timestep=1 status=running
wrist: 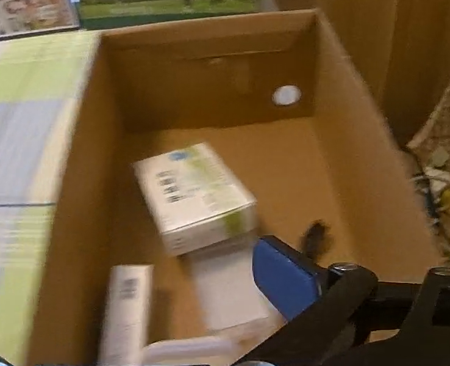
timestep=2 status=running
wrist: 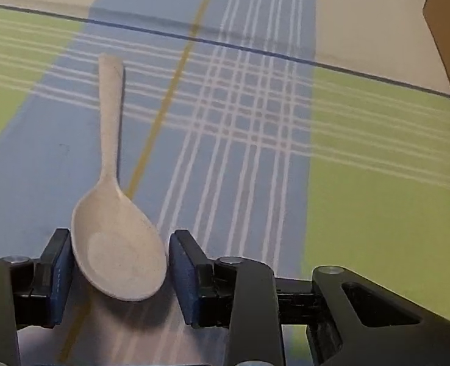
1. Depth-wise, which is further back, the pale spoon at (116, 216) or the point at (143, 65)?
the point at (143, 65)
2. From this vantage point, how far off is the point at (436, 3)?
approximately 299 mm
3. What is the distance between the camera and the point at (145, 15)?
approximately 273 mm
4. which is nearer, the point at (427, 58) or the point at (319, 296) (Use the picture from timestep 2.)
the point at (319, 296)
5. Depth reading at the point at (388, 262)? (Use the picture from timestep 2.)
approximately 190 mm
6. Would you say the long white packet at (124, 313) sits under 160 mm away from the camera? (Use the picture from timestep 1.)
no
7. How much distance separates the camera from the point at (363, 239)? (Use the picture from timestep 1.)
approximately 359 mm
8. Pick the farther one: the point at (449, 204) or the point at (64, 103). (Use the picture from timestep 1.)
the point at (449, 204)
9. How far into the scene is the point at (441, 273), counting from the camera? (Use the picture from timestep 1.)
approximately 93 mm
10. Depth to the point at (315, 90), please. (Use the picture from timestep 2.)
approximately 251 mm
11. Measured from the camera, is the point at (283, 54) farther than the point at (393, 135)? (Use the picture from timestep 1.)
no
